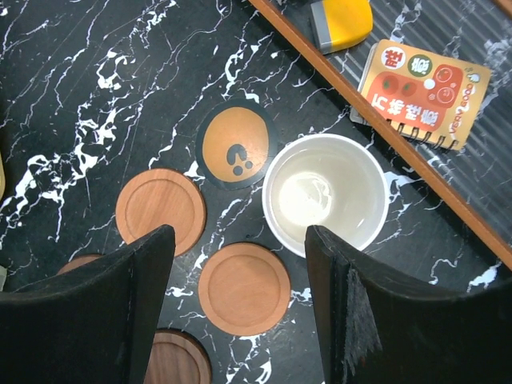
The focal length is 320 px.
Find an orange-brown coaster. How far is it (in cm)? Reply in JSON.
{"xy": [244, 280], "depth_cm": 30.4}
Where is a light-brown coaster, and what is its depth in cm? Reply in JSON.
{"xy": [178, 360], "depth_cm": 30.5}
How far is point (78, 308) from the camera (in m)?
0.065
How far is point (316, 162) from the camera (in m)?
0.236
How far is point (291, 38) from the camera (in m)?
0.283
